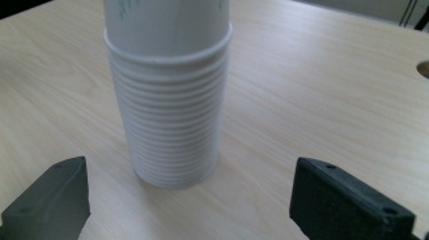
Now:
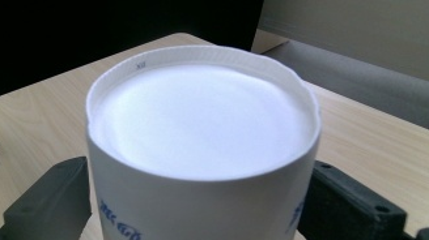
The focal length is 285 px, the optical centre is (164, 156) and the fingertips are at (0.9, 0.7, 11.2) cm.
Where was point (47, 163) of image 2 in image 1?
[39, 70]
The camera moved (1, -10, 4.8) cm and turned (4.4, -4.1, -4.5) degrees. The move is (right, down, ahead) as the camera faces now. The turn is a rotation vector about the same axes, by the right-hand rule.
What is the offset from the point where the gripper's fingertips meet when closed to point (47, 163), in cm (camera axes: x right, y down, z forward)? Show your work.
Same point in image 1: (39, 70)
Lens distortion: small
Corrected for the turn = (39, 70) rotated by (-4.4, 4.1, 4.5) degrees = (71, 87)
Shift in y = 87 − 163 = -76 px
Pixels from centre = 87 − 156 = -69 px
Depth = (focal length × move down − pixels from centre × move ahead) / shift = (285 × (-10) − (-69) × 4.8) / (-76) = (-2850 − (-331.2)) / (-76) = -2518.8 / (-76) = 33.1 cm
Right of the camera = (x − centre x) × depth / focal length = (47 − 164) × 33.1 / 285 = -13.6 cm
Down from the camera = (y − centre y) × depth / focal length = (163 − 156) × 33.1 / 285 = 0.8 cm
From the fingertips = (right, down, depth) − fingertips = (-13.6, 0.8, 33.1) − (0.9, 0.7, 11.2) = (-14.5, 0.1, 21.9) cm
If I closed now, would that point be between the fingertips? no
